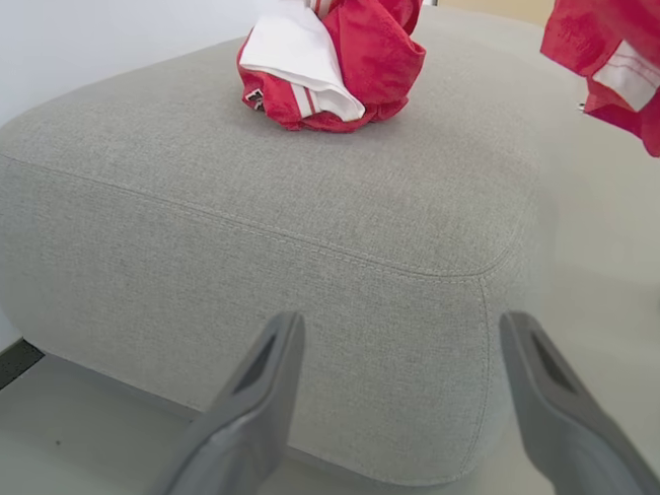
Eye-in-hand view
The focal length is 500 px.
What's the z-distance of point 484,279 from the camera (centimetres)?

roughly 34.8 cm

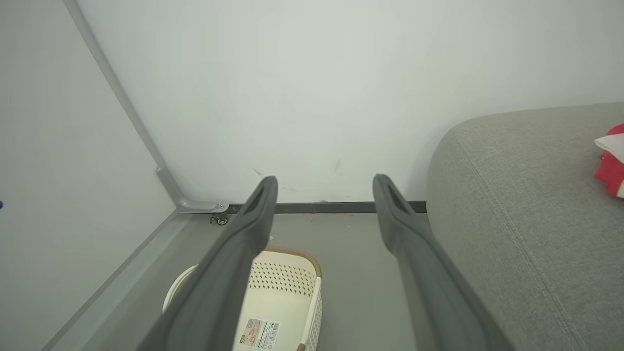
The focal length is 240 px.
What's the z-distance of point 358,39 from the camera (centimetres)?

roughly 48.1 cm

